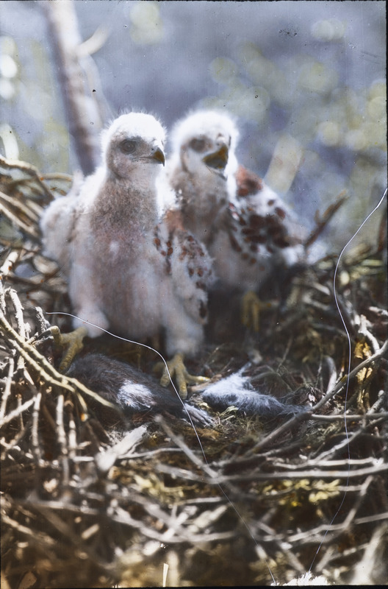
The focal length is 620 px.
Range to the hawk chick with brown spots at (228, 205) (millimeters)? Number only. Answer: 799
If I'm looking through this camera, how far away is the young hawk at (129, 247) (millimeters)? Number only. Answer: 773
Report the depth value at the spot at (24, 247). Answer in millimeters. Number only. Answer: 779
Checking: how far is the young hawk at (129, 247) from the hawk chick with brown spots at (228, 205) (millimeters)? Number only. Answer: 141
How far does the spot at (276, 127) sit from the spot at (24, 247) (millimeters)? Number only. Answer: 357
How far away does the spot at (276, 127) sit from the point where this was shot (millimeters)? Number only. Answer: 794
